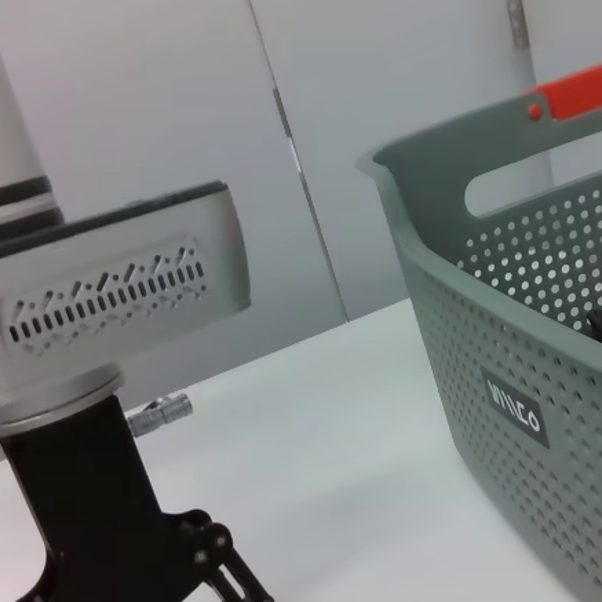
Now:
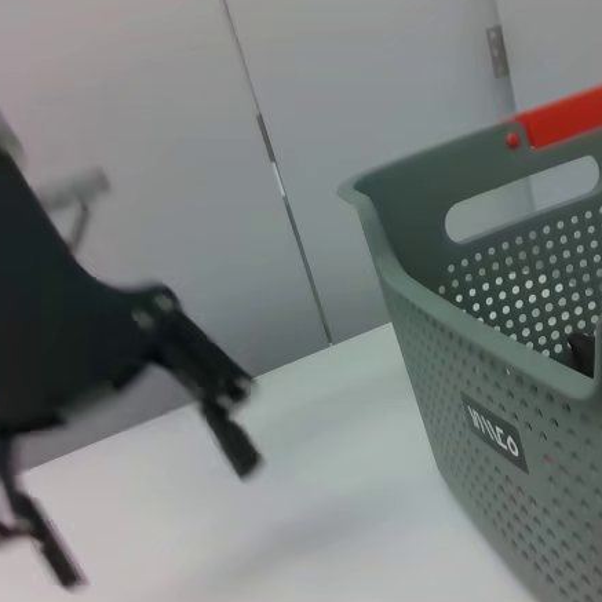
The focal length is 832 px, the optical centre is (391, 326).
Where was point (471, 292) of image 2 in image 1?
[490, 268]
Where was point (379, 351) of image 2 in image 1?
[396, 327]
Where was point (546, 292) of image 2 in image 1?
[566, 268]
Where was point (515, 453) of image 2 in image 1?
[536, 429]
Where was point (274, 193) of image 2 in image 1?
[290, 169]
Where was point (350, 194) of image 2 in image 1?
[369, 167]
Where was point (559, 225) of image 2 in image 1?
[581, 199]
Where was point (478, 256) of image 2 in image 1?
[498, 231]
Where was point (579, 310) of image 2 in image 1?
[599, 287]
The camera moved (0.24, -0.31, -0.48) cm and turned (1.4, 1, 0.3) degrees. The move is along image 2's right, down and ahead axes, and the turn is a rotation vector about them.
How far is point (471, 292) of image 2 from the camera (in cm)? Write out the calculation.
Match in image 1: (490, 268)
Lens distortion: small
With the camera's turn undone = (490, 268) rotated by (-1.4, -1, -0.3) degrees = (475, 288)
Shift in x = 475 - 471 = 4 px, too small to triangulate
Depth ≈ 53.3 cm
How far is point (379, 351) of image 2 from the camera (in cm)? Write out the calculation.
Match in image 1: (396, 327)
Lens distortion: small
With the camera's turn undone = (396, 327) rotated by (-1.4, -1, -0.3) degrees = (382, 347)
Shift in y = 347 - 351 = -4 px, too small to triangulate
Depth ≈ 73.1 cm
